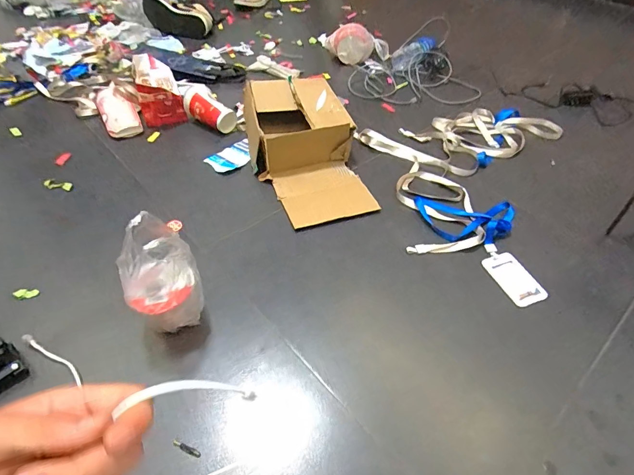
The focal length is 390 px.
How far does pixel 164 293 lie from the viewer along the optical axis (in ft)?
1.79

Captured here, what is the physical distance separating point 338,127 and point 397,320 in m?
0.44

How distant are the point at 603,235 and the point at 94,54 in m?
1.42

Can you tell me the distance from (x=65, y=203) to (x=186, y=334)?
1.428 feet

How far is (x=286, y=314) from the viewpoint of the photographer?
2.079 feet

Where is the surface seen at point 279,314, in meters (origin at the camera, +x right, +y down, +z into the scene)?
(-0.062, 0.127, 0.633)

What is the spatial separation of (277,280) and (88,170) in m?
0.55

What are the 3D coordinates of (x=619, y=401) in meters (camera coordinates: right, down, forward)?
(0.437, 0.237, 0.557)

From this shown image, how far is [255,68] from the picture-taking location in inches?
46.64

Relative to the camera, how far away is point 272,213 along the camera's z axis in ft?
2.59

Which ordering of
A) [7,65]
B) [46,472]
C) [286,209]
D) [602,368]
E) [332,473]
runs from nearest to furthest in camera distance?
[46,472] → [332,473] → [602,368] → [286,209] → [7,65]

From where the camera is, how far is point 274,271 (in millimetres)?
690

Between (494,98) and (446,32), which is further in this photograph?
(446,32)

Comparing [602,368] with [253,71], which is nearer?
[602,368]

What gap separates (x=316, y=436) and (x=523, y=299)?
422 millimetres

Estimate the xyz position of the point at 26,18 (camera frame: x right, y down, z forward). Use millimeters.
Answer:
(-1048, -792, 1396)

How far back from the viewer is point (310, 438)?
517 millimetres

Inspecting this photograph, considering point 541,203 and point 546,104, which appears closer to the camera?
point 541,203

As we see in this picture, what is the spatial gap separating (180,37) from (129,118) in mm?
533

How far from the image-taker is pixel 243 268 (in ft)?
2.27

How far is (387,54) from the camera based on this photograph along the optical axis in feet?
4.29

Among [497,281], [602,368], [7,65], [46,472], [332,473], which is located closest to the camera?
[46,472]

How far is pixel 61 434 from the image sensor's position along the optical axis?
0.596 feet
